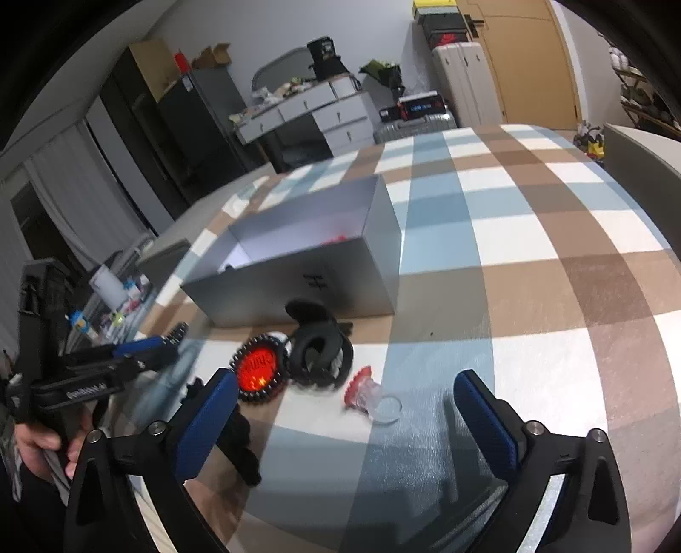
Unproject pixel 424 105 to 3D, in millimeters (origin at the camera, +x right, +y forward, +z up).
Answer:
(400, 1059, 986)

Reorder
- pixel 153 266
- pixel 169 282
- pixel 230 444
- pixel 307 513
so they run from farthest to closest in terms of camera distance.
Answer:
pixel 153 266 → pixel 169 282 → pixel 230 444 → pixel 307 513

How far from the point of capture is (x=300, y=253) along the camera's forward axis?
0.150 m

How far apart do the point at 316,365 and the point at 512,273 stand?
0.143m

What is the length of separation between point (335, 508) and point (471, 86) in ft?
5.673

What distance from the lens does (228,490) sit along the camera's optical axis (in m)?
0.120

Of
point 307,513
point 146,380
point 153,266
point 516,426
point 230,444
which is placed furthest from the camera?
point 153,266

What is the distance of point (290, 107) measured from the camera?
1.364m

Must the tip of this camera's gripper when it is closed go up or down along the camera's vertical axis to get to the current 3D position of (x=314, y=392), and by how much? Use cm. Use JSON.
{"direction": "down", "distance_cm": 2.4}

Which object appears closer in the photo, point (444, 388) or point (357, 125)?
point (444, 388)

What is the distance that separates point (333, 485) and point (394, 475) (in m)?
0.032

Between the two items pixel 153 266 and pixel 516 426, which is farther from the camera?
pixel 153 266

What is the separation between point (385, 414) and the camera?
5.05 inches

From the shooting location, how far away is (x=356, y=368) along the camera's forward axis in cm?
15.5

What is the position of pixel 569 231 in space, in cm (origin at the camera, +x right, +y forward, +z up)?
(18.4, 15.5, 5.3)

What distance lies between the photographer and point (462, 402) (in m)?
0.098

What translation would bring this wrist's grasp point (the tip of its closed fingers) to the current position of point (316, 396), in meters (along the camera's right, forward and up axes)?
(-0.020, 0.023, -0.026)

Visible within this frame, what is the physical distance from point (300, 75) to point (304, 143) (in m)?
0.596

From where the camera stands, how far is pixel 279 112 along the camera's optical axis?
4.591ft

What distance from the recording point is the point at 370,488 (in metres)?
0.101

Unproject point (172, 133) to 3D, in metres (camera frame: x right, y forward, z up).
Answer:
(-1.496, 1.544, 1.380)

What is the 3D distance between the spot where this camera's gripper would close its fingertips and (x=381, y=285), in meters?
0.054

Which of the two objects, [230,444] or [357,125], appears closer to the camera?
[230,444]

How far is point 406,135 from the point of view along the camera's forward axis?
1.194m

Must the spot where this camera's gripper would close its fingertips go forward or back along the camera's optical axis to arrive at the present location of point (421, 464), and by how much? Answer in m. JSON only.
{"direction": "back", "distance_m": 0.027}

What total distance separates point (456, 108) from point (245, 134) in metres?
1.456

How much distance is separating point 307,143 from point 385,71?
851 mm
